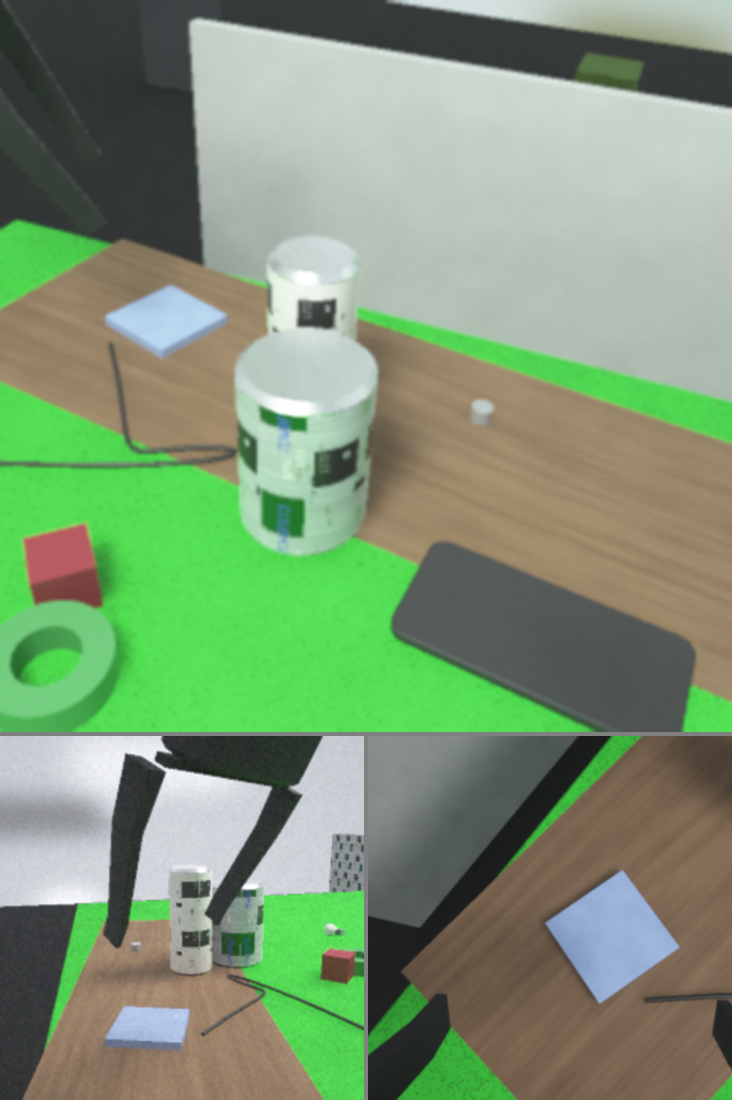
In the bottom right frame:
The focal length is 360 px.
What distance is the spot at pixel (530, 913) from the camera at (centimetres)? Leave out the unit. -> 26.3
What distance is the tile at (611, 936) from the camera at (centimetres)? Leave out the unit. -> 24.6
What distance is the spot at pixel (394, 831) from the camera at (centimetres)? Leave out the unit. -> 69.3
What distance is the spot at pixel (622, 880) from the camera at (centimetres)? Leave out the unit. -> 25.0
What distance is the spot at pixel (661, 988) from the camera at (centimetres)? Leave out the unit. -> 24.4
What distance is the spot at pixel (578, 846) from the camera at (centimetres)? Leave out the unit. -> 26.5
